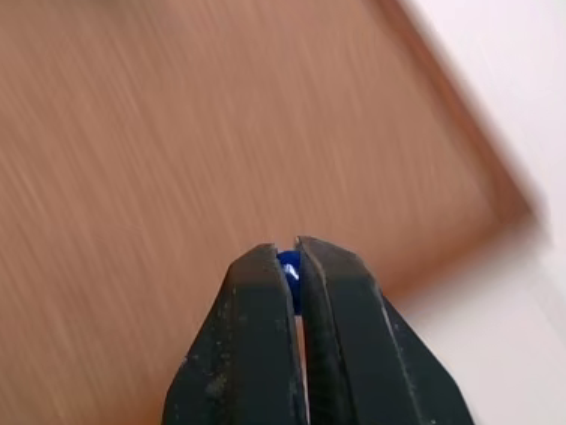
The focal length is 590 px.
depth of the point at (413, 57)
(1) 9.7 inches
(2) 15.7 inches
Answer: (1)
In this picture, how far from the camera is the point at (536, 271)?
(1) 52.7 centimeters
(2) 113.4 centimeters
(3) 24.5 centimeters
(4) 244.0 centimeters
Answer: (3)
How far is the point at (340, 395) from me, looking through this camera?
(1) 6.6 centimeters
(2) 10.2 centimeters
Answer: (1)
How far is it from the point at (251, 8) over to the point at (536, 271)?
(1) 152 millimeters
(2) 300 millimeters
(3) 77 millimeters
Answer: (1)
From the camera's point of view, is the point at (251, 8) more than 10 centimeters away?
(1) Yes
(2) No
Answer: (1)
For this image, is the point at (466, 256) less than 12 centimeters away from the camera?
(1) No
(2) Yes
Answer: (1)
